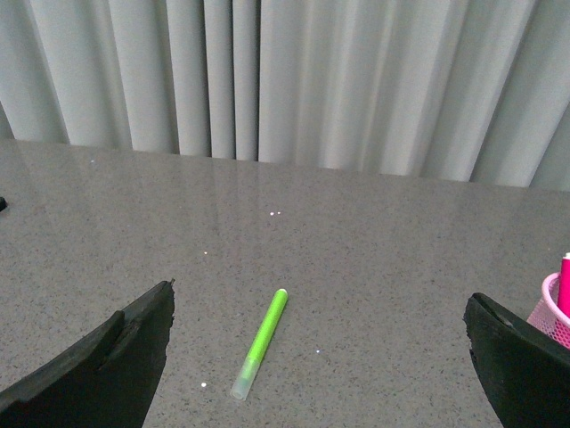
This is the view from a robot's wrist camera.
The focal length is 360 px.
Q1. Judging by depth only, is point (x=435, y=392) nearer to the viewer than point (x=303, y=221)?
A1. Yes

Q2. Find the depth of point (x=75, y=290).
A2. Approximately 415 mm

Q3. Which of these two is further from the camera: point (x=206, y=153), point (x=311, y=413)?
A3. Point (x=206, y=153)

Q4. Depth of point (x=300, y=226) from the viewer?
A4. Approximately 548 mm

